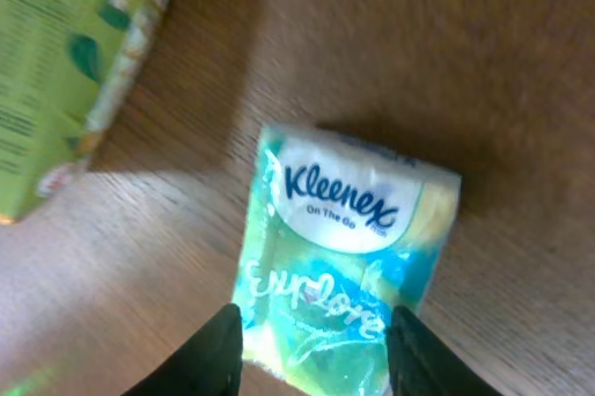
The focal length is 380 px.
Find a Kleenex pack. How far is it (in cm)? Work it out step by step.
Location: (340, 257)
Edges: (243, 240), (424, 295)
Apparent size = sqrt((424 - 243)**2 + (295 - 240)**2) = 189 px
Physical size ~ 4.9 cm
Depth = focal length * physical size / apparent size = 380 * 4.9 / 189 = 9.9 cm
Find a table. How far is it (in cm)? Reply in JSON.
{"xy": [549, 117], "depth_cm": 9.8}
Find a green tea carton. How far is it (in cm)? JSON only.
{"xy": [27, 83], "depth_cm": 10.7}
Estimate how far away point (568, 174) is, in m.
0.099
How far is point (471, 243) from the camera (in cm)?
11.2
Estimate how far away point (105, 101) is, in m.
0.123
